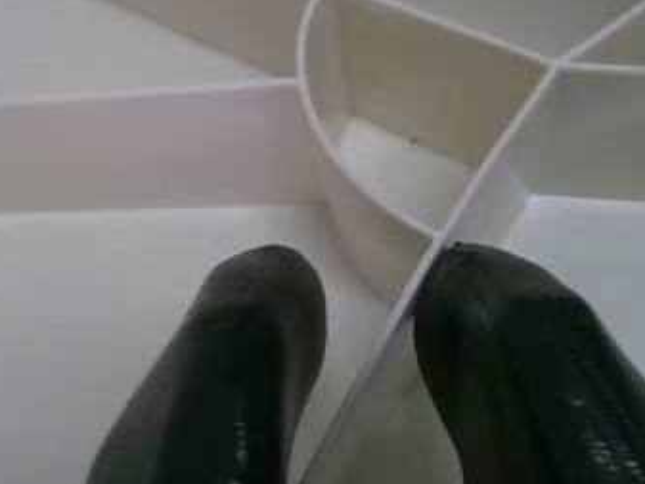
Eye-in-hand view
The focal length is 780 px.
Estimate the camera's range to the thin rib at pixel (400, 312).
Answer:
95 mm.
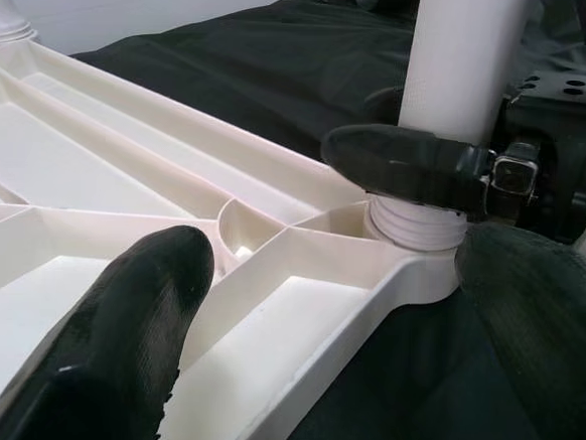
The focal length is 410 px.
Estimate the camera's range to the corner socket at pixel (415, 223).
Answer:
168 mm.
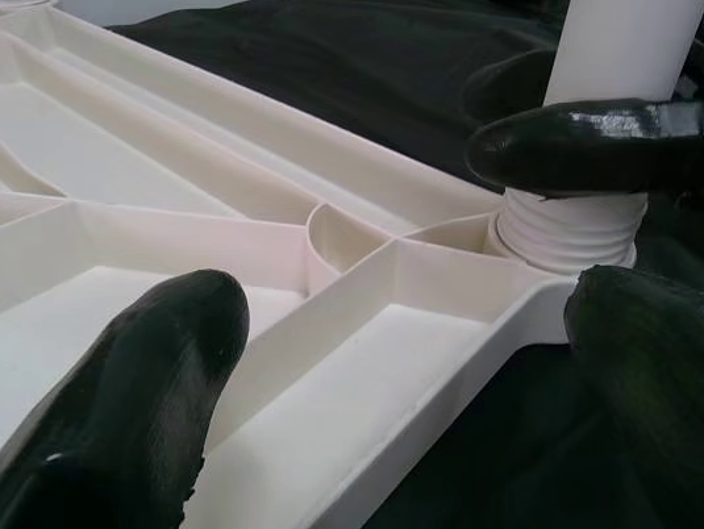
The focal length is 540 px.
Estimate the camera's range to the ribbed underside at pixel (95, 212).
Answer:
179 mm.
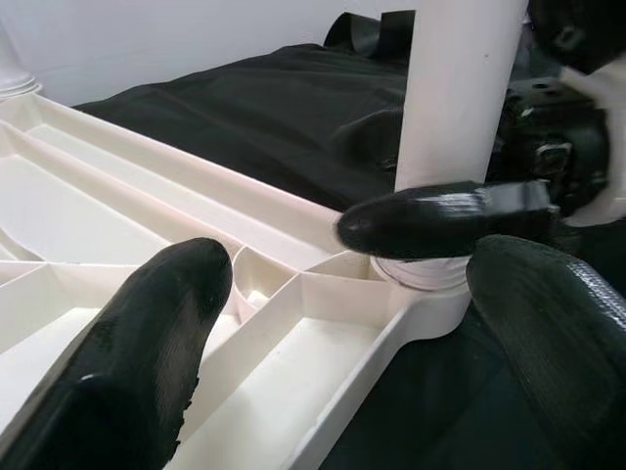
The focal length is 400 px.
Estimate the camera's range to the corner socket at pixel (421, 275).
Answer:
182 mm.
